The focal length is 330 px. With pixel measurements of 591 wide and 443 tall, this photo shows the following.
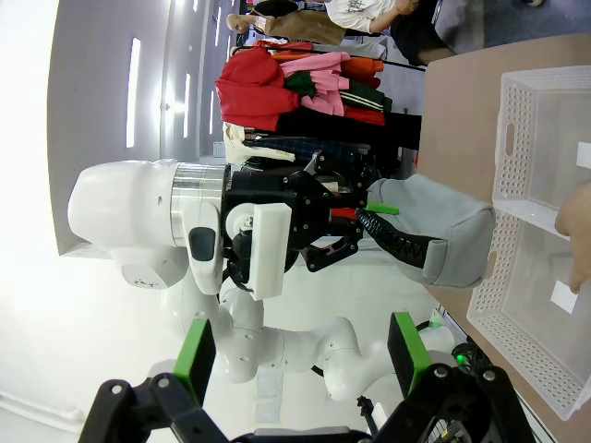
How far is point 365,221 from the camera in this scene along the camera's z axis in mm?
342

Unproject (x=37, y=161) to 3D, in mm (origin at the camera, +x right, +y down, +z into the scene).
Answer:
(-1508, -383, 1511)

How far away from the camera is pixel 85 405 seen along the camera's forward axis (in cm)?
200.8

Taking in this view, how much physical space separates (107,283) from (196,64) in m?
3.914

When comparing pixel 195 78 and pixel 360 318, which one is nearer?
pixel 360 318

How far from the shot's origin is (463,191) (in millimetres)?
675

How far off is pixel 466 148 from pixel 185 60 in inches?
171.82

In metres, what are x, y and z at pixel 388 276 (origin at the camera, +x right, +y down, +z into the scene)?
(0.559, 0.297, 1.981)

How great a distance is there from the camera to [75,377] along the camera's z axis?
192.8cm

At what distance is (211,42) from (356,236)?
19.104ft

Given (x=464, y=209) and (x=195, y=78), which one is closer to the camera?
(x=464, y=209)

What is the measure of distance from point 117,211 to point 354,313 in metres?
1.901

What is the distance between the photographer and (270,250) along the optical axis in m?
0.243

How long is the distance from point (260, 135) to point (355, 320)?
1261 millimetres

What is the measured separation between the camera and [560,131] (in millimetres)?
381

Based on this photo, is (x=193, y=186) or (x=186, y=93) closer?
(x=193, y=186)

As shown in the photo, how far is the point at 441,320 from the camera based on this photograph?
959 mm

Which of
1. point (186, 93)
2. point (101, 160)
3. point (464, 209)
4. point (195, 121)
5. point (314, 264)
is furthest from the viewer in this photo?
point (195, 121)

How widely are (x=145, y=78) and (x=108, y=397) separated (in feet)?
11.274

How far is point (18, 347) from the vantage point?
1816mm

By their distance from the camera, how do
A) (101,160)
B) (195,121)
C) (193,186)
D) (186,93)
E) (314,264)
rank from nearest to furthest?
(193,186)
(314,264)
(101,160)
(186,93)
(195,121)

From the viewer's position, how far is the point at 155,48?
293.4 centimetres

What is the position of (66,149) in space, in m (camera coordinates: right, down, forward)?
(-1.435, -0.486, 1.713)
